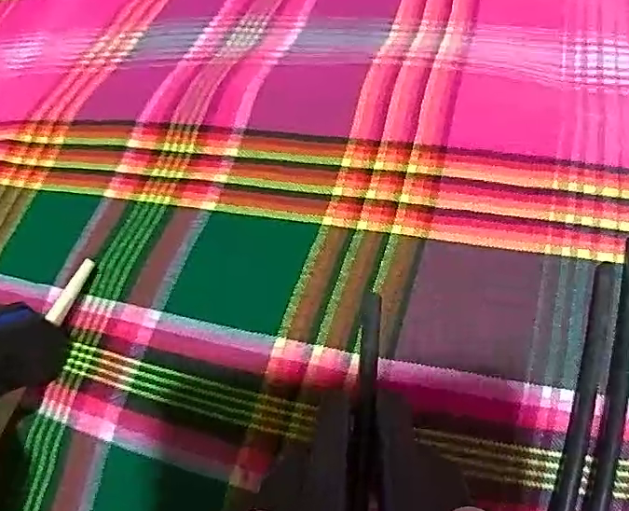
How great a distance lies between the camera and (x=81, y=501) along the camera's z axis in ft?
0.447

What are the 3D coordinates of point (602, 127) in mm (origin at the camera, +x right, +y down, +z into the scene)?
(88, -40, 159)

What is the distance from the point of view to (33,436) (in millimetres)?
149

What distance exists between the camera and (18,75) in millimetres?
249

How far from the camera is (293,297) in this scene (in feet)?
0.504

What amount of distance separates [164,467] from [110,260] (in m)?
0.069

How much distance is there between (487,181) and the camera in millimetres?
159

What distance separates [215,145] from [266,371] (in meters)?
0.083

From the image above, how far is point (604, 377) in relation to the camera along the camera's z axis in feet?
0.402

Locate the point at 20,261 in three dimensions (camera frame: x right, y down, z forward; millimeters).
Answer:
(-104, 2, 185)

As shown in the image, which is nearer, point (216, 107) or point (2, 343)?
point (2, 343)

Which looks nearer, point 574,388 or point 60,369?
point 574,388

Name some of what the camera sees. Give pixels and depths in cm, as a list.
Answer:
- single black chopstick (370,338): 13.8 cm

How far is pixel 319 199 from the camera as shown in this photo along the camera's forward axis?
6.65 inches

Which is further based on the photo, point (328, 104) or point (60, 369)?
point (328, 104)

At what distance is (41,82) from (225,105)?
4.33 inches

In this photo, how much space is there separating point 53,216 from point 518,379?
16.2 centimetres

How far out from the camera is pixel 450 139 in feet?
0.554
